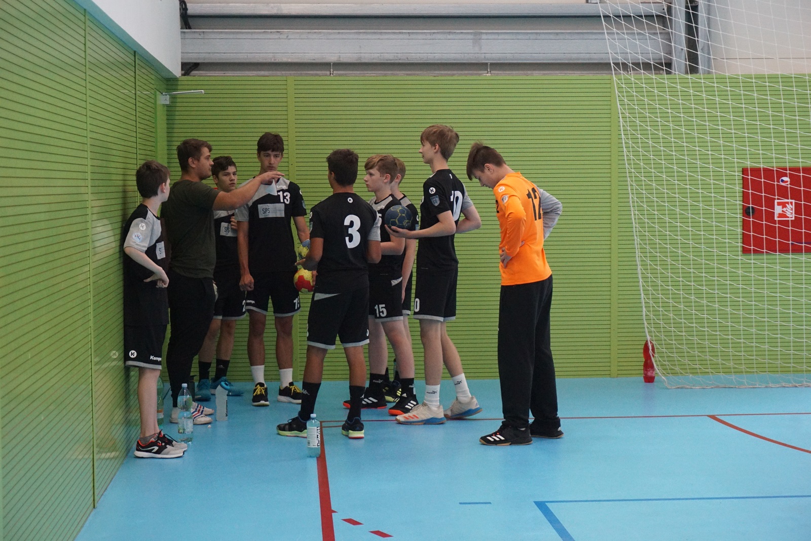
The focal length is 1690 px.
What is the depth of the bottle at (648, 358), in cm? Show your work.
Edge pixels: (648, 339), (648, 383)
Real size ≈ 32.3 cm
Apparent size = 383 - 339 = 44 px
Distance = focal length * real size / apparent size = 1690 * 32.3 / 44 = 1240.6 cm
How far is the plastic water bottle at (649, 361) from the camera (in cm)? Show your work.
Edge pixels: (648, 340), (648, 383)
Real size ≈ 32.1 cm
Apparent size = 383 - 340 = 43 px
Distance = focal length * real size / apparent size = 1690 * 32.1 / 43 = 1261.6 cm
